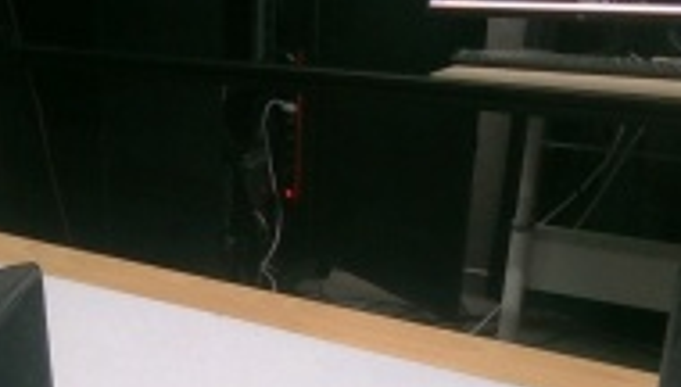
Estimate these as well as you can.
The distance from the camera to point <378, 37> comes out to 2.23 m.
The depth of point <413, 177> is 2.16 m.
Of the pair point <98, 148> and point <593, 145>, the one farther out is point <593, 145>.
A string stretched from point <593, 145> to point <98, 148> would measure 1.20 m.
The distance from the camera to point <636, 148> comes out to 2.06 m.
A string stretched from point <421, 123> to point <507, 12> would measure 0.45 m.
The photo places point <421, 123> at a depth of 2.12 m.
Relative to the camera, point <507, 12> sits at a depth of 1.74 m.
